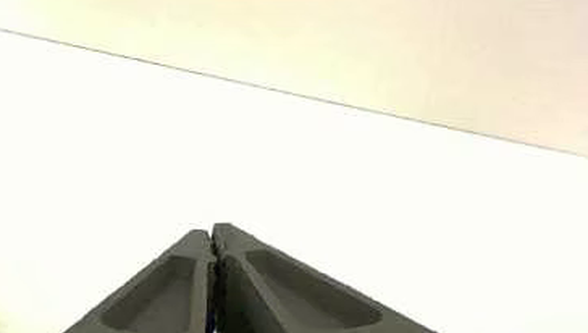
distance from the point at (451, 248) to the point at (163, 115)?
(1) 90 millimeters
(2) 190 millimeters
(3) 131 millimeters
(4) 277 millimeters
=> 4
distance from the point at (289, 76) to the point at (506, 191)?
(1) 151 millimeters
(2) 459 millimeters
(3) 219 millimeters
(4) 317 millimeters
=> 3
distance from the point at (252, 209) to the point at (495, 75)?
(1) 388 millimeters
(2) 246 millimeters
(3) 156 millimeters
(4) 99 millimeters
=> 2
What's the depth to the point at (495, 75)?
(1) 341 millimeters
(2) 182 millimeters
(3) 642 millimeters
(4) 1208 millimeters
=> 3
